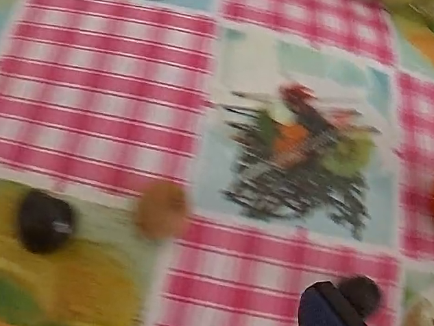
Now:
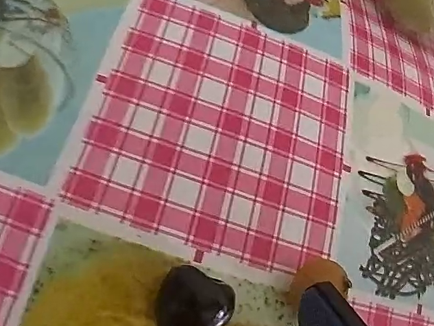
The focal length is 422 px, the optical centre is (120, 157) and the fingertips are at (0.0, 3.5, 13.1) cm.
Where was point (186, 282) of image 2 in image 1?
[35, 203]
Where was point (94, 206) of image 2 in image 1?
out of view
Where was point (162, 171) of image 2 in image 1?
[36, 125]
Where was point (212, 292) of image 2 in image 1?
[48, 206]
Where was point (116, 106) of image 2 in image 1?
[2, 81]
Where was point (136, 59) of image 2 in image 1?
[20, 43]
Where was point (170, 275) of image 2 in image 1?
[26, 199]
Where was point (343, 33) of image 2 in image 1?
out of view
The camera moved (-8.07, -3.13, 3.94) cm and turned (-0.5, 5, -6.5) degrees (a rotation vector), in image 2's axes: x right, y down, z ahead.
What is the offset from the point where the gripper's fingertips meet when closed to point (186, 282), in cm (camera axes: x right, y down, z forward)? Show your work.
Same point in image 1: (35, 203)
Lens distortion: small
Without the rotation = (35, 203) rotated by (0.5, -5, 6.5) degrees = (-9, 188)
Disparity in x = -9 - 186 = -195 px
Pixels from centre = -9 - 120 = -129 px
Depth = (focal length * move right - pixels from centre * move ahead) / disparity = (422 * (-8.07) - (-129) * 3.94) / (-195) = (-3405.54 - (-508.26)) / (-195) = -2897.28 / (-195) = 14.9 cm
Right of the camera ≈ 2.4 cm
Down from the camera ≈ 4.6 cm
Offset = (right, down, depth) - fingertips = (2.4, 4.6, 14.9) - (0.0, 3.5, 13.1) = (2.4, 1.1, 1.8) cm
Between the fingers? maybe
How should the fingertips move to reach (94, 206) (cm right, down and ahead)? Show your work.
Same point in image 1: out of view, so can't triangulate
Depth ≈ 16.8 cm
Right of the camera = (x - centre x) * depth / focal length = (94 - 120) * 16.8 / 422 = -1.0 cm
Down from the camera = (y - centre y) * depth / focal length = (206 - 157) * 16.8 / 422 = 2.0 cm
Offset = (right, down, depth) - fingertips = (-1.0, 2.0, 16.8) - (0.0, 3.5, 13.1) = (-1.0, -1.5, 3.7) cm
Between the fingers? no
